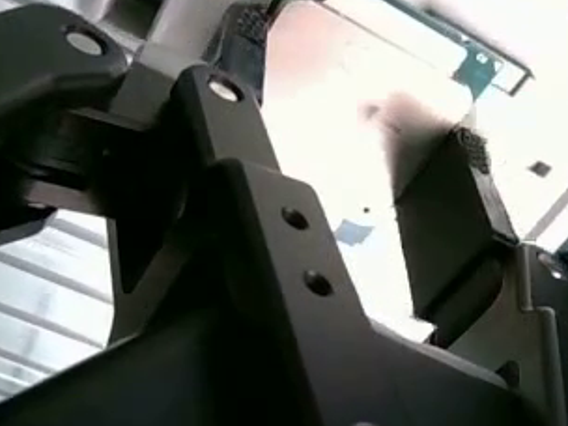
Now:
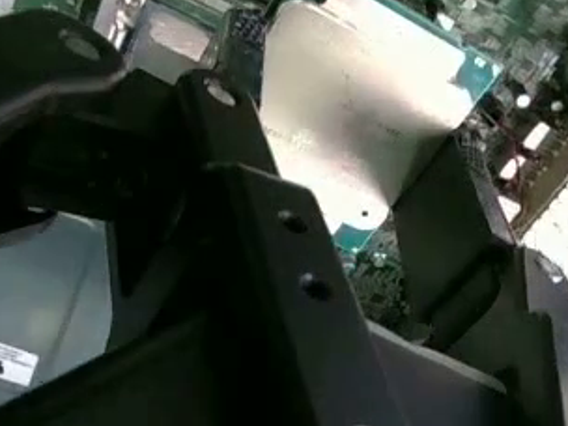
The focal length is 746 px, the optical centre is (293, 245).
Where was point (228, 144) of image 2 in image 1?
on the gripper
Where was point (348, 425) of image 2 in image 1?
on the gripper
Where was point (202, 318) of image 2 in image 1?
on the gripper
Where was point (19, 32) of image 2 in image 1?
on the gripper
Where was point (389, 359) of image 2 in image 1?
on the gripper
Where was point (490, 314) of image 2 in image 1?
on the gripper
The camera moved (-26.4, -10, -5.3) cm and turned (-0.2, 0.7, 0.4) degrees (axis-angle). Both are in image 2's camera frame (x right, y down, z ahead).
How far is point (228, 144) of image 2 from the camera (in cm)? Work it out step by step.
Match in image 1: it moves with the camera, so can't triangulate
Estimated depth: about 10.3 cm
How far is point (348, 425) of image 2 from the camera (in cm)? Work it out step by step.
Match in image 1: it moves with the camera, so can't triangulate
Estimated depth: about 6.9 cm
